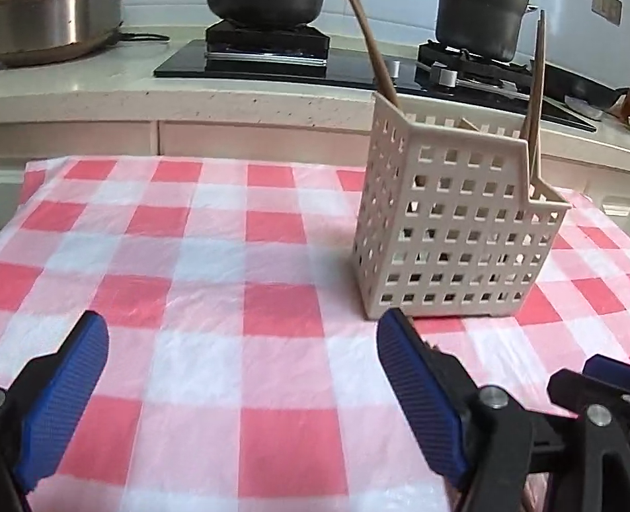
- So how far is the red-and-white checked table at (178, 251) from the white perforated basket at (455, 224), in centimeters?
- It's about 22.2 cm.
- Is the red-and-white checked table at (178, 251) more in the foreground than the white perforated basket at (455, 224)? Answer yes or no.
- no
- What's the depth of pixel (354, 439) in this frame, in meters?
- It's 0.214 m away.
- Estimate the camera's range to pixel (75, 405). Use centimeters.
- Roughly 8.6 cm.
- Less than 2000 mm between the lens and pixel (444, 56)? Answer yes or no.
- yes
